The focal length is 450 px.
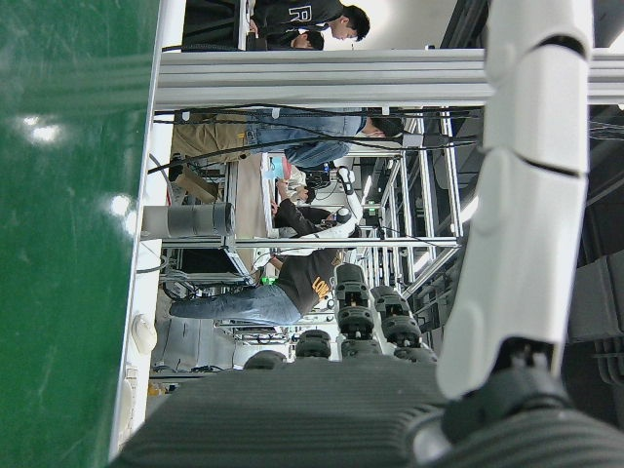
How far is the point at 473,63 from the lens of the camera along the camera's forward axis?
525 millimetres

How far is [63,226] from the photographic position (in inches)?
8.59

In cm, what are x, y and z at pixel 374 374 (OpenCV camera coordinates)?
(1.3, 2.9, 9.6)

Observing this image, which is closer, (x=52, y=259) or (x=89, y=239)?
(x=52, y=259)

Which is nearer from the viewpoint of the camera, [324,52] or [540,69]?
[540,69]

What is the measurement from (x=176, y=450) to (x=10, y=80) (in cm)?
16.9

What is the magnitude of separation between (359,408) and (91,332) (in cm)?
20.9

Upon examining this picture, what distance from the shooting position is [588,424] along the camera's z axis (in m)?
0.066

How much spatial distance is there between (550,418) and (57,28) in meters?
0.245

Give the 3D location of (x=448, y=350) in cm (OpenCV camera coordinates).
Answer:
(2.4, 2.0, 8.0)

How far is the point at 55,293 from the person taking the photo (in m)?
0.210

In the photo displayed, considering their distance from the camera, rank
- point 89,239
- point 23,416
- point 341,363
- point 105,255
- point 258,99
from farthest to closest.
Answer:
point 258,99 → point 105,255 → point 89,239 → point 23,416 → point 341,363

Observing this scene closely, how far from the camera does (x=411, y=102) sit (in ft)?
1.754

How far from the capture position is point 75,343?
23.0 centimetres

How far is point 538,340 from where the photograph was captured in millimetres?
71

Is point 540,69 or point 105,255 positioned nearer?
point 540,69

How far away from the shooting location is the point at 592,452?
0.212 ft

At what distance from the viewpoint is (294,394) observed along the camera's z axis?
90 millimetres

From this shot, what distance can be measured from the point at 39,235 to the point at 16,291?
28 millimetres

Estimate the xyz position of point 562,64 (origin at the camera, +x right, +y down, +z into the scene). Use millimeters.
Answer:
(41, -28, 74)

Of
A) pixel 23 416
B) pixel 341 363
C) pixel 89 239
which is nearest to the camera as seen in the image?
pixel 341 363

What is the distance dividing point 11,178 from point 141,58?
0.617 feet

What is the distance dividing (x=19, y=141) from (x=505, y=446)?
20.1 centimetres
